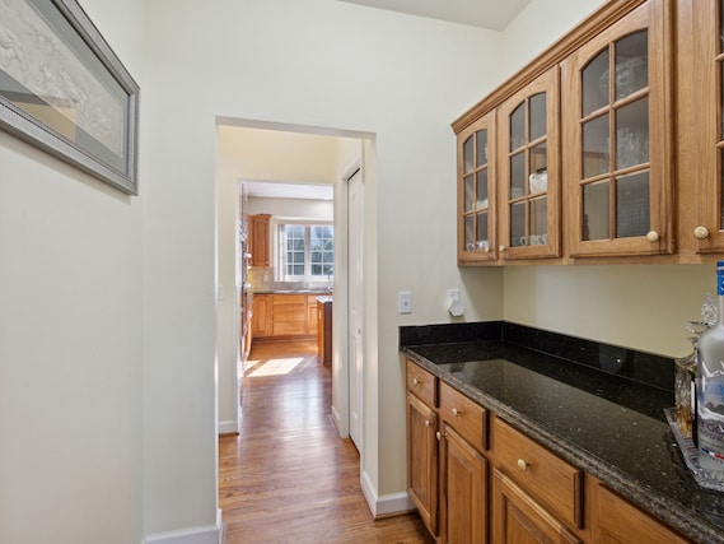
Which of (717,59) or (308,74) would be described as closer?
(717,59)

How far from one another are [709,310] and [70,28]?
5.94ft

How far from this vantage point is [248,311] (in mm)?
5351

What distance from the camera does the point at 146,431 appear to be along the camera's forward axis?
1.77 meters

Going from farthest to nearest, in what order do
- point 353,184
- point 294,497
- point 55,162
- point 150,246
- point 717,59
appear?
point 353,184 → point 294,497 → point 150,246 → point 55,162 → point 717,59

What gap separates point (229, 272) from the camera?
304cm

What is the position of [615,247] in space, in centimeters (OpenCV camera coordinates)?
(77, -7, 112)

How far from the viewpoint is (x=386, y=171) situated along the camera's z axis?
2.00 m

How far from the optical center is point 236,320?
10.0ft

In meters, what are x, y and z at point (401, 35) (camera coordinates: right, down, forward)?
(0.22, -1.28, 2.03)

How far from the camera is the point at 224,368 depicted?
9.99ft

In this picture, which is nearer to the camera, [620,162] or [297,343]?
[620,162]

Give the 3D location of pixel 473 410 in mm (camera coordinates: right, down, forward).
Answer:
(408, 504, 1356)

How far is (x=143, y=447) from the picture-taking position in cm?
175

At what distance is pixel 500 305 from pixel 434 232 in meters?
0.59

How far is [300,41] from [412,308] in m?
1.48

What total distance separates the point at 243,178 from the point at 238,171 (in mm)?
69

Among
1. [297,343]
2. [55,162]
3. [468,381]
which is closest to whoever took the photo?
[55,162]

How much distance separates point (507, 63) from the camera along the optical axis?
2.13m

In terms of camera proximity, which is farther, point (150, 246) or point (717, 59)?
point (150, 246)

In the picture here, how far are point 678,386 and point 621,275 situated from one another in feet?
2.06

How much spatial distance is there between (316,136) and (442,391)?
2346 mm

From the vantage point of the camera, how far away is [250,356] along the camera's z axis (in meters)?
5.85
